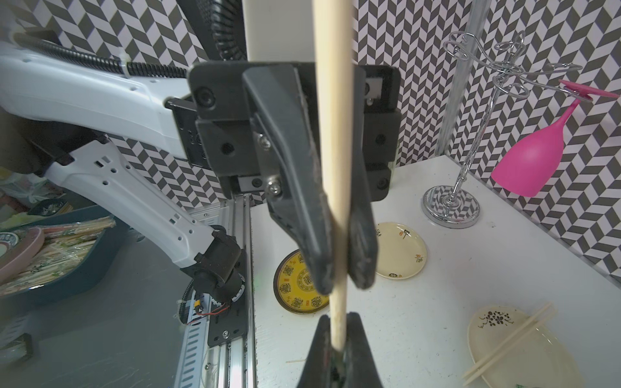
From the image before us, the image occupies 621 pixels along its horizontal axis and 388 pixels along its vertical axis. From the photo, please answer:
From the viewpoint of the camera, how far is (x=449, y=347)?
1.262 ft

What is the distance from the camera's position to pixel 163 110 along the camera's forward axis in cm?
19.3

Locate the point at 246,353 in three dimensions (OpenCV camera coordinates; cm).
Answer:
(-14.4, 25.9, 39.7)

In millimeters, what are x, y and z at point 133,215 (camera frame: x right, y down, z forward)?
(-271, 17, 305)

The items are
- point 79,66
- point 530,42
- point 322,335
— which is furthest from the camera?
point 530,42

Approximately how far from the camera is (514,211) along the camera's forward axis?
607 mm

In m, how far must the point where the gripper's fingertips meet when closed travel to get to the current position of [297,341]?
0.366

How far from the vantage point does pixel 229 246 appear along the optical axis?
41.9 cm

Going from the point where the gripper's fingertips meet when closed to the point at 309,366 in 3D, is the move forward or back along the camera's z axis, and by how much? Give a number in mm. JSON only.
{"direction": "back", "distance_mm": 28}

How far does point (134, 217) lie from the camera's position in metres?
0.306

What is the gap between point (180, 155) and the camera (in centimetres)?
21.8

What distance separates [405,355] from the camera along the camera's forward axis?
379 mm

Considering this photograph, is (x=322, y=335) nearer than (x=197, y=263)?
Yes

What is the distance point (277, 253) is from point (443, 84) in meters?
0.699

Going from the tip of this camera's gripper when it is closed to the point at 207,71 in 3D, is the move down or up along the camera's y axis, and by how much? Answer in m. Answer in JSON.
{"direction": "up", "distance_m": 0.099}

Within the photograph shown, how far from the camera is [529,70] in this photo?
494 mm

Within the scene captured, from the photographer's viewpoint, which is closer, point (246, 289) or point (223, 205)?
point (246, 289)

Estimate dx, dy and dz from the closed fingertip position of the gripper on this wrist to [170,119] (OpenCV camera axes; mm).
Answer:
(-140, -121, 100)

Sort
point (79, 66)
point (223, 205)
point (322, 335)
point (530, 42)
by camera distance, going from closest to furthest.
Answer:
1. point (322, 335)
2. point (79, 66)
3. point (530, 42)
4. point (223, 205)

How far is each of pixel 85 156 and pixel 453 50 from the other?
0.837 m

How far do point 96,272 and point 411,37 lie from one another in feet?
3.144

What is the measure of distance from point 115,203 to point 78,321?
0.364 meters

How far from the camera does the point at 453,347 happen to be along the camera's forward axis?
383mm

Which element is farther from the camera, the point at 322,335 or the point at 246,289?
the point at 246,289

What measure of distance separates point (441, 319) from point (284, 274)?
1.087 ft

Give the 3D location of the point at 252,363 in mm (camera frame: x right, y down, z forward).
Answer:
(-128, 265, 382)

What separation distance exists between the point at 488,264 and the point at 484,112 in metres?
0.403
